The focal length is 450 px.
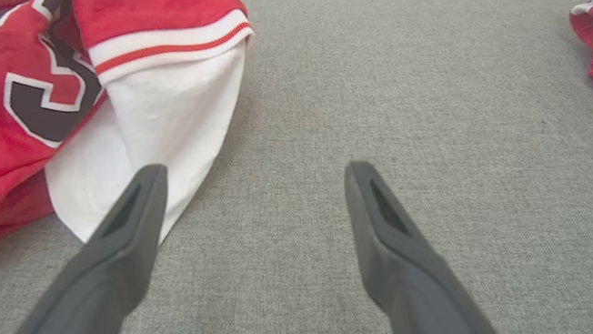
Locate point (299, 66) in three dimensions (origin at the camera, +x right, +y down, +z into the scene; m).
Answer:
(0.002, -0.068, 0.301)

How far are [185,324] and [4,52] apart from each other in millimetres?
127

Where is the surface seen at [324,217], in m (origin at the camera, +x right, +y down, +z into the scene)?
(0.013, 0.023, 0.207)

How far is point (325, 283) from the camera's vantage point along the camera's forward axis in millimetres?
185

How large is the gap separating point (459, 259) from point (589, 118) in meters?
0.137

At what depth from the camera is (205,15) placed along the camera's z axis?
7.93 inches

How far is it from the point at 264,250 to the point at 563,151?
0.166m

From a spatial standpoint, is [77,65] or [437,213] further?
[437,213]

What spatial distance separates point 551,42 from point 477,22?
56mm

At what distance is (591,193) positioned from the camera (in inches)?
8.61

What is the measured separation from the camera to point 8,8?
167 millimetres

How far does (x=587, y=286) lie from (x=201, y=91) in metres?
0.180

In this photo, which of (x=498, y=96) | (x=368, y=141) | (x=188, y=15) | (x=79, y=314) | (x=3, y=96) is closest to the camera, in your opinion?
(x=79, y=314)

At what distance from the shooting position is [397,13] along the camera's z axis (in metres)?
0.373

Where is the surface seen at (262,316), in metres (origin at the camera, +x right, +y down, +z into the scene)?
(-0.014, 0.059, 0.176)

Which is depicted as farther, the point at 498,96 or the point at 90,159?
the point at 498,96

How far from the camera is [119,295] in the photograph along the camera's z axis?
8.1 centimetres

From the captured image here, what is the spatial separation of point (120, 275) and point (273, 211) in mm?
131

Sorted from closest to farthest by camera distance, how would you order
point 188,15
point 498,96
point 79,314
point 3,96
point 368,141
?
point 79,314 < point 3,96 < point 188,15 < point 368,141 < point 498,96

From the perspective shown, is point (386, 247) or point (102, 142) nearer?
point (386, 247)

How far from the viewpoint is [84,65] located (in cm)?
18.6

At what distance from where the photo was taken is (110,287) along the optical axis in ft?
0.252

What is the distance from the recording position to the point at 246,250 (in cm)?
19.5
